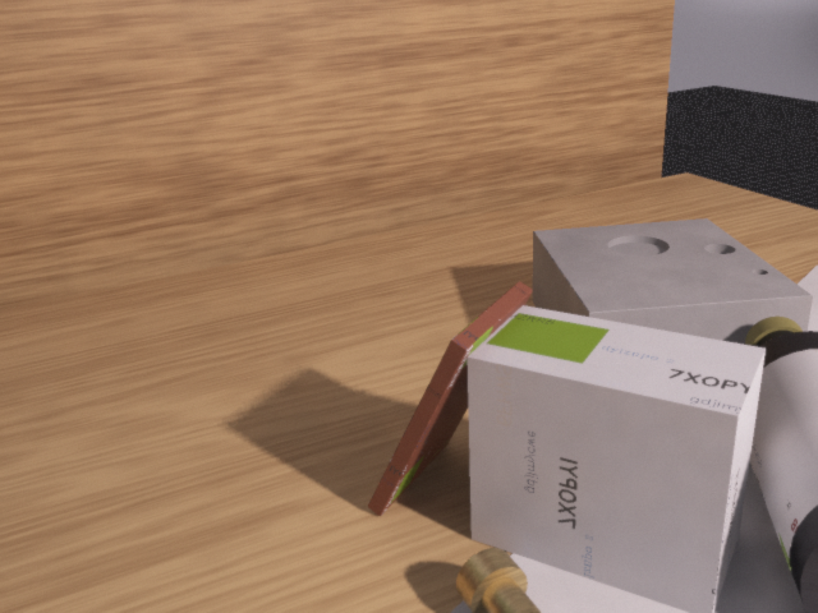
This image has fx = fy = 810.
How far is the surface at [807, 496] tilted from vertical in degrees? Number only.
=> 32
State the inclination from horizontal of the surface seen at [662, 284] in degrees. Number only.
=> 0
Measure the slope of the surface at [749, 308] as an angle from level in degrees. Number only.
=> 90
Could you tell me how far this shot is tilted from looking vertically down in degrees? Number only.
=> 66
